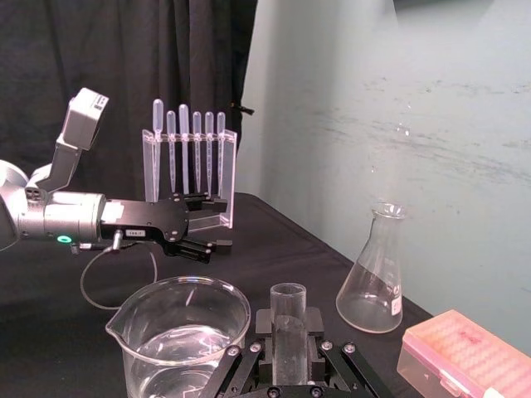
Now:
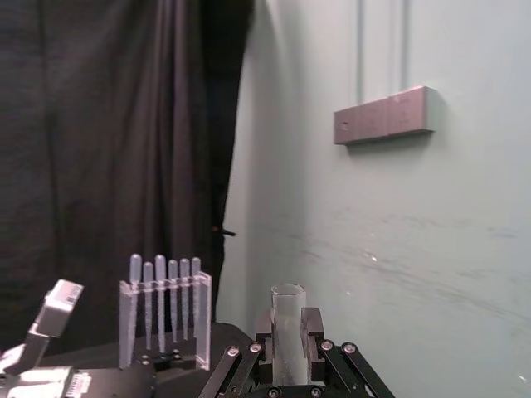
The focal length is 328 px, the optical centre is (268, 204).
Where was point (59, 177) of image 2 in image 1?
[60, 32]
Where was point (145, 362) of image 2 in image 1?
[176, 200]
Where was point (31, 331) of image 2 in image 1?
[59, 140]
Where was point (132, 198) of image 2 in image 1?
[143, 62]
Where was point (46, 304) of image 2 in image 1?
[71, 109]
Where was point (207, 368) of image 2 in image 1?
[230, 226]
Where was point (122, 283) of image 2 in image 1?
[144, 131]
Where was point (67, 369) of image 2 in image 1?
[99, 196]
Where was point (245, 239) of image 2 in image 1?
[263, 118]
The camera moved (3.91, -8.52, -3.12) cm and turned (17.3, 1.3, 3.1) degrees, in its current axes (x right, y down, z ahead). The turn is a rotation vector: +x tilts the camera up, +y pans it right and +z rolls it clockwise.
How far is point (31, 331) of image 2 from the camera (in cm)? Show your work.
Same point in image 1: (59, 140)
Lens distortion: small
With the camera's turn undone = (59, 140) rotated by (-17.3, -1.3, -3.1) degrees = (50, 251)
Parallax in y = 251 − 331 = -80 px
Pixels from centre = 251 − 204 = 47 px
Depth = (focal length × move down − pixels from centre × move ahead) ÷ parallax = (328 × (-8.52) − 47 × (-3.12)) ÷ (-80) = (-2794.56 − (-146.64)) ÷ (-80) = -2647.92 ÷ (-80) = 33.1 cm
